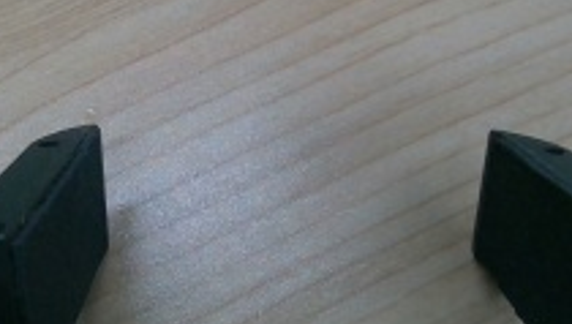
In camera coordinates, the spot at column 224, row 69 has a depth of 4.9 inches.
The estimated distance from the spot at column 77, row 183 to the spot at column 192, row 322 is 1.4 inches.
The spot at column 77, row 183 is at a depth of 3.1 inches.
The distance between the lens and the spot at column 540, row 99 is 5.0 inches.
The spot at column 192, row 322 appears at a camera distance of 4.0 inches.
